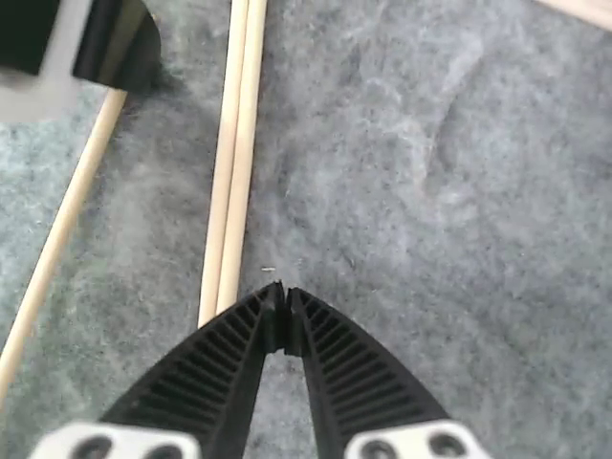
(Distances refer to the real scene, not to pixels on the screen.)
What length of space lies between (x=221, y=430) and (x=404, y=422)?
0.035 m

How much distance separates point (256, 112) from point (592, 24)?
0.106m

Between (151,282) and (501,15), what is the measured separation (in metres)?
0.139

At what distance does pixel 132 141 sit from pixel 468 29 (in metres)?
0.114

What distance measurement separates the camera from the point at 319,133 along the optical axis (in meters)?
0.138

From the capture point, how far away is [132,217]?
0.469 ft

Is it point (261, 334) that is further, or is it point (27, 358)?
point (27, 358)

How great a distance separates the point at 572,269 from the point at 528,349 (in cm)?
2.7

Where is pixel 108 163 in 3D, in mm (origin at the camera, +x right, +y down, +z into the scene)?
(-70, -23, 145)

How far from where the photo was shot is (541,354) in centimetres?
12.5

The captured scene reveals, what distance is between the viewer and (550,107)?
0.425ft

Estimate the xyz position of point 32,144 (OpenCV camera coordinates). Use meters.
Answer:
(-0.098, -0.030, 0.149)

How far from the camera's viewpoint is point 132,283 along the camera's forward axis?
141 mm

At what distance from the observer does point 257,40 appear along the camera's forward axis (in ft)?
0.452

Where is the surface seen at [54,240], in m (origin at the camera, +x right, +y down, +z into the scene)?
(-0.087, 0.003, 0.143)

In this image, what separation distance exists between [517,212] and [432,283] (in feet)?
0.107

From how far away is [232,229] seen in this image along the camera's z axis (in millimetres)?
136

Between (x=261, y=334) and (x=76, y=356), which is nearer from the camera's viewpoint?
(x=261, y=334)

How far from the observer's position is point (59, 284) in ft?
0.473

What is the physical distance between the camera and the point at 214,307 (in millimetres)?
136
